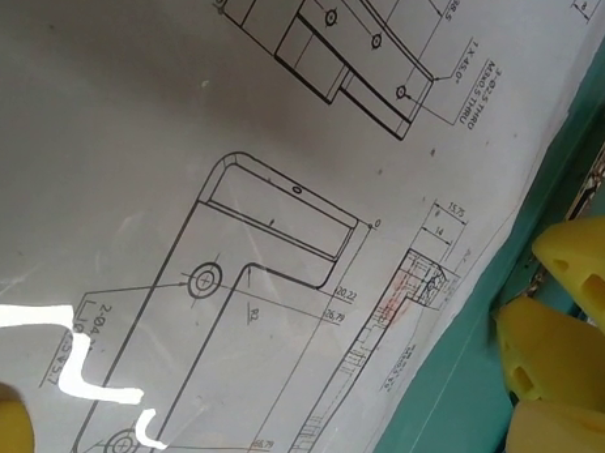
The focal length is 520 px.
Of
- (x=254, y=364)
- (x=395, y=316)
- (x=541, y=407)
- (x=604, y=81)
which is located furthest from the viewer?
(x=604, y=81)

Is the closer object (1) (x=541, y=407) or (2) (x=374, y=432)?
(1) (x=541, y=407)

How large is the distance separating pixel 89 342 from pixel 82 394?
1.1 centimetres

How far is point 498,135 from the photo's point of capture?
0.527ft

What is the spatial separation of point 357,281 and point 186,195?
0.062 m

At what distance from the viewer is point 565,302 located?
0.850 ft

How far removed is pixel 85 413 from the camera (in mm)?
96

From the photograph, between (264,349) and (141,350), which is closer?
(141,350)

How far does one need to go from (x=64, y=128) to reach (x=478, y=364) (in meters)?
0.198

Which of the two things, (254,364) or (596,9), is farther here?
(596,9)

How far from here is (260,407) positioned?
0.436 feet

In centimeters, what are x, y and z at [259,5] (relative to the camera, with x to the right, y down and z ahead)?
(-0.8, -3.8, 9.0)

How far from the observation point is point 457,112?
142 millimetres

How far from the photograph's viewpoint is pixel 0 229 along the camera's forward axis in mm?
73

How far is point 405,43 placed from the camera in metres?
0.119

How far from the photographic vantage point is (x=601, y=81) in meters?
0.198

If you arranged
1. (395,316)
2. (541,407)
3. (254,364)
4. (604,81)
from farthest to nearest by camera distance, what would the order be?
(604,81)
(395,316)
(254,364)
(541,407)

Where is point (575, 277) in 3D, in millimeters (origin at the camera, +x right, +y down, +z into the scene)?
(84, 16, 167)

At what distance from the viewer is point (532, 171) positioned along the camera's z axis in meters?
0.185

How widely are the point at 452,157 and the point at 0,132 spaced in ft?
0.381

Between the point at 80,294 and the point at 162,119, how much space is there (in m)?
0.033

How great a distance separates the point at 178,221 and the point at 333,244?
4.5 cm

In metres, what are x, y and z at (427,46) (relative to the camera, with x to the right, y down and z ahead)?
(0.029, -0.042, 0.124)
